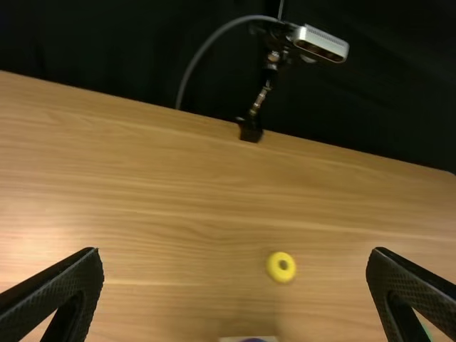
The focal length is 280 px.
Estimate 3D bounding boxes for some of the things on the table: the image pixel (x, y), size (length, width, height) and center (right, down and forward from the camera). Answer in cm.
yellow ring: [281, 266]; [4.5, 4.5, 2.0]; [8.5, 15.9, 45.6] cm

